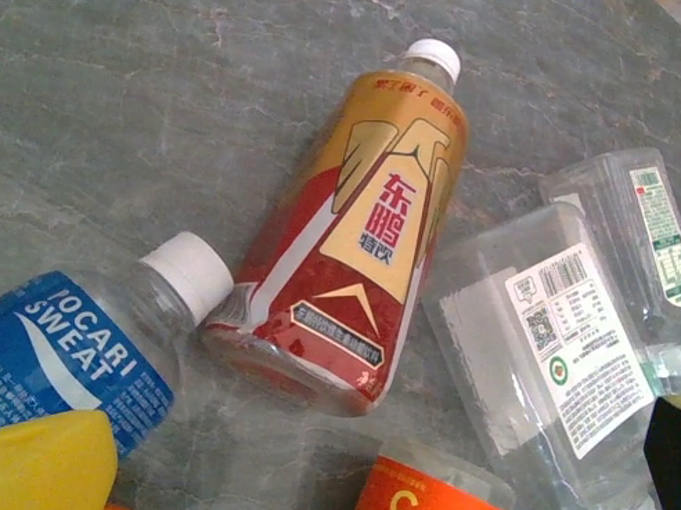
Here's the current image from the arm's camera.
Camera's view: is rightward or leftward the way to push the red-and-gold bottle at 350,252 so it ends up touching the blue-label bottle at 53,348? leftward
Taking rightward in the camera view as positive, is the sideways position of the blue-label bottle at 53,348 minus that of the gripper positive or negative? negative
